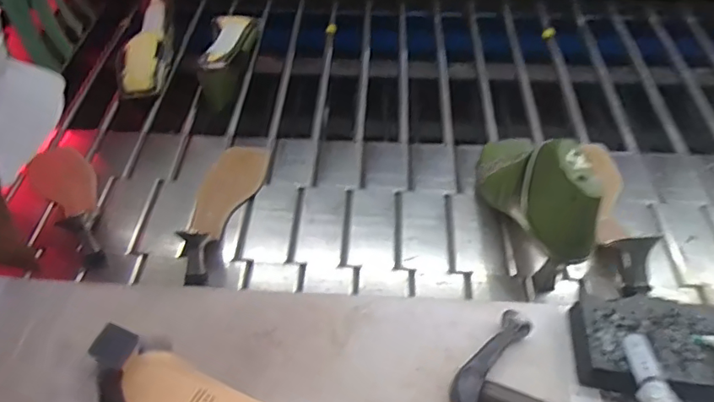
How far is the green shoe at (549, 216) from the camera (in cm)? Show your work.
Edge pixels: (544, 140), (544, 294)
True span across the line of sight ≈ 17.5 cm
Apparent span = 294 − 140 = 154 px
Focal length ≈ 500 px
Depth = focal length × true span ÷ apparent span = 500 × 17.5 ÷ 154 = 56.8 cm
